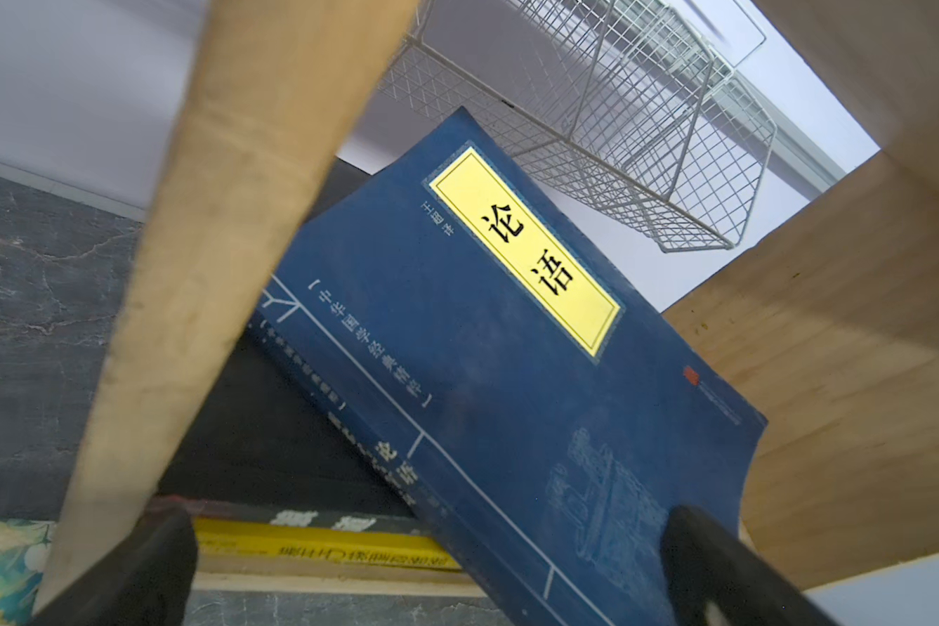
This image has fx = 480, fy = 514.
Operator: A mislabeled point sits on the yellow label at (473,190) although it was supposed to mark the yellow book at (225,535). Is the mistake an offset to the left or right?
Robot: right
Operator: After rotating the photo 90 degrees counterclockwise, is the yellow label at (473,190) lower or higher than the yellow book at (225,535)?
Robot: higher
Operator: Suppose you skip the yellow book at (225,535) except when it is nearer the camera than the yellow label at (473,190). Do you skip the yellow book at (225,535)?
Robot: no
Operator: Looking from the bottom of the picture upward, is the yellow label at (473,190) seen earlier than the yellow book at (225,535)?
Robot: no
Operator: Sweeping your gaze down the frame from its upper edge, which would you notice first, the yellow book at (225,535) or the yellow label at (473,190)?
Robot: the yellow label
